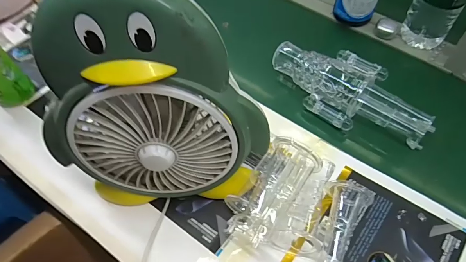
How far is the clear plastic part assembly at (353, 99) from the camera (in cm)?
55.0
